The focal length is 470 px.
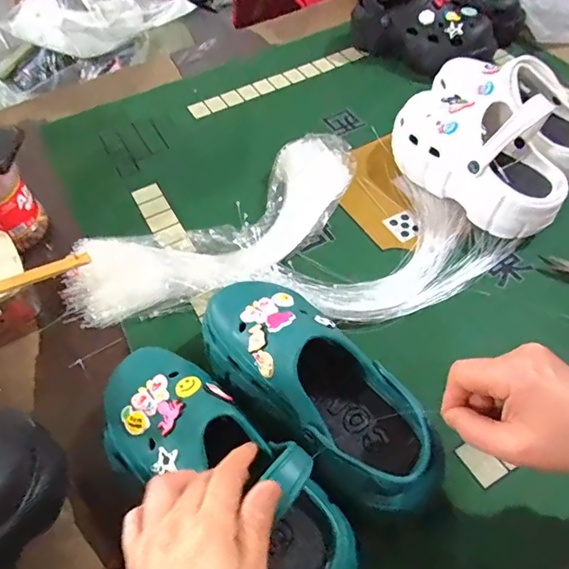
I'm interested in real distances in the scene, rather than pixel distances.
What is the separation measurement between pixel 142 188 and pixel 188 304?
0.225 metres

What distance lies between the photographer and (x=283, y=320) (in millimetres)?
413

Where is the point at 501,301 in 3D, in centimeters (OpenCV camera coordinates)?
(25.9, 2.0, 55.6)

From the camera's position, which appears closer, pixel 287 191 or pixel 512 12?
pixel 287 191

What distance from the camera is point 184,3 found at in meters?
1.015

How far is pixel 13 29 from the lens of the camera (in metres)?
1.047

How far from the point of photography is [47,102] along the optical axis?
0.855m

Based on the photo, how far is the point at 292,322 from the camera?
413 millimetres

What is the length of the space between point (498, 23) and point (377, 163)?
0.409m

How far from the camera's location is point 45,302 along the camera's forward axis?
569 millimetres

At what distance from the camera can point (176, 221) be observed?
0.642m

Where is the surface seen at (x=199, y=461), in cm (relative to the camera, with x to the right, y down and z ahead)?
(-6.3, 13.2, 34.7)

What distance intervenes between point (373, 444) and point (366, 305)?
0.581 feet

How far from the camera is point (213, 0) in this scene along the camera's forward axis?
2.438 metres

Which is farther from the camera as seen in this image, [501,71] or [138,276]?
[501,71]

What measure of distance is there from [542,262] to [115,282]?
0.511 meters

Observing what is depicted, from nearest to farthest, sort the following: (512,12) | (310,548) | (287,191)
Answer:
(310,548) → (287,191) → (512,12)

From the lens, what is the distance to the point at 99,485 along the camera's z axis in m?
0.439

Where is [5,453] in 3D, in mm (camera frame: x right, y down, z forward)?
(-189, 115, 316)

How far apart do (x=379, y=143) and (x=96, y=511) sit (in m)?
0.587

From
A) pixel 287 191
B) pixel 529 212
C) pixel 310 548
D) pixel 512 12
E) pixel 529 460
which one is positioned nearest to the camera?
pixel 529 460

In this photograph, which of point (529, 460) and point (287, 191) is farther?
point (287, 191)

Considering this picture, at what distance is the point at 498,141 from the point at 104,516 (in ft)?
1.860
